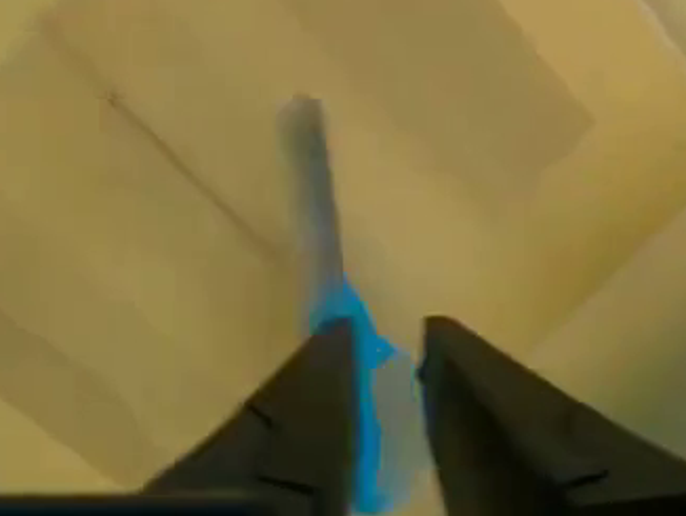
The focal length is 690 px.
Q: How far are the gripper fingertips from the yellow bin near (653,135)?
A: 13.8 cm
